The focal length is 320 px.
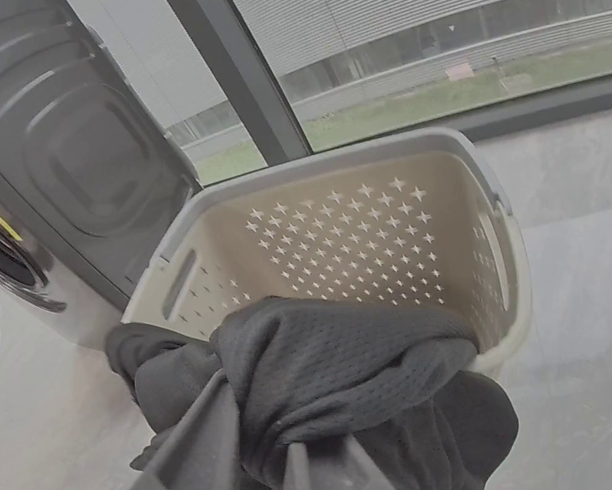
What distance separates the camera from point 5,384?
3.006 feet

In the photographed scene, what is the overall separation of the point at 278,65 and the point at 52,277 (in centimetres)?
76.0

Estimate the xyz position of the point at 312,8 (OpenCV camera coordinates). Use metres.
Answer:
(0.033, -0.580, 0.671)

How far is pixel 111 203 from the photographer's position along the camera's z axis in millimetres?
526

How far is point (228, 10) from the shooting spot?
0.653 meters

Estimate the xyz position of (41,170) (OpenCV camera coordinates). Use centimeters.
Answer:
(-42.1, -11.0, 39.9)

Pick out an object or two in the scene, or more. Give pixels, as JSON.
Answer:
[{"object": "black crumpled garment", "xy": [333, 364]}]

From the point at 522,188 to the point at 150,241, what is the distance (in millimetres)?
817

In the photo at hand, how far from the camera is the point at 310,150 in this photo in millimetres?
991

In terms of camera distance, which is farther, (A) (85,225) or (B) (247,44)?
(B) (247,44)

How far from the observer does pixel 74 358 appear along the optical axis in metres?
0.880

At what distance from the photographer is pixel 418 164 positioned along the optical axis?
35.2 centimetres

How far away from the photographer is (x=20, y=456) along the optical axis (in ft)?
2.166

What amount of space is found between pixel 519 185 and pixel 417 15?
468mm

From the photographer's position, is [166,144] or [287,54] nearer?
[166,144]

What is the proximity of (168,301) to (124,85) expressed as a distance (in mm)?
496

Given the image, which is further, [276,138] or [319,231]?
[276,138]

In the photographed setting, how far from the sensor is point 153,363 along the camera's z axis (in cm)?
22.6
